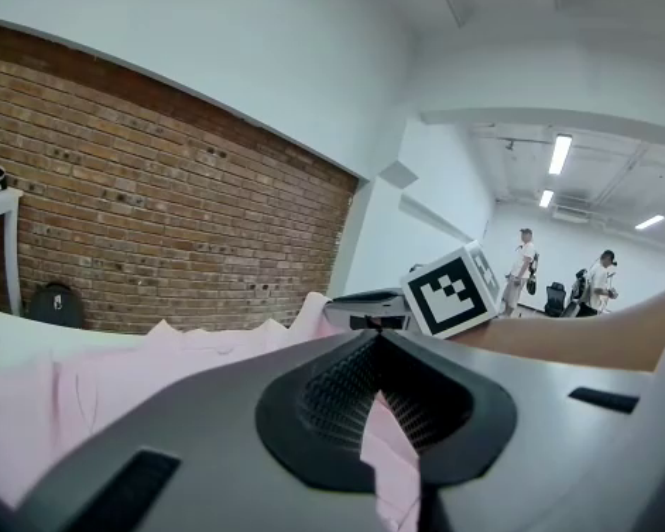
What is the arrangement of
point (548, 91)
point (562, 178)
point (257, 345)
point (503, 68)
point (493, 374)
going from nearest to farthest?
point (493, 374) < point (257, 345) < point (548, 91) < point (503, 68) < point (562, 178)

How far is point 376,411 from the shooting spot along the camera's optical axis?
12.12 inches

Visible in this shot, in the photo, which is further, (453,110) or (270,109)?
(453,110)

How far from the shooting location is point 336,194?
165.5 centimetres

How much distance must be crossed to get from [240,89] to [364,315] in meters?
1.25

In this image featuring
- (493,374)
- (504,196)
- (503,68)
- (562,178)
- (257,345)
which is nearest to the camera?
(493,374)

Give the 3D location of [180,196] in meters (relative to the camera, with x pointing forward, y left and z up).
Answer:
(1.018, 0.826, 0.331)

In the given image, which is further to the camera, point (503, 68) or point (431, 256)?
point (431, 256)

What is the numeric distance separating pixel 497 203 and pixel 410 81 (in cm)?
506.9

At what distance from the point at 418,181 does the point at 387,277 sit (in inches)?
47.88

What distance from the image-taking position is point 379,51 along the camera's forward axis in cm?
117.6

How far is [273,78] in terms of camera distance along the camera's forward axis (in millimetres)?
914

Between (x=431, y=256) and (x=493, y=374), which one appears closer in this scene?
(x=493, y=374)

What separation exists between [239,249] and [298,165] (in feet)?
2.20

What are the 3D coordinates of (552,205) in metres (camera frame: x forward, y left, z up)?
(3.418, -5.403, 1.307)

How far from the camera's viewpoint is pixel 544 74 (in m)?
0.62

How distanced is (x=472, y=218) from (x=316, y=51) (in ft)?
13.84

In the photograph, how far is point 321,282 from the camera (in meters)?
1.88

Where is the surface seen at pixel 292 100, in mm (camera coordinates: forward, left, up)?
(1039, 274, 948)

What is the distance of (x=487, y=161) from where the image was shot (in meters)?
3.29

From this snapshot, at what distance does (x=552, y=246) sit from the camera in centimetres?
364.1

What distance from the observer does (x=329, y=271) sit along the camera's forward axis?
1906 mm

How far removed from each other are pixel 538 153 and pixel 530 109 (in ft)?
8.90
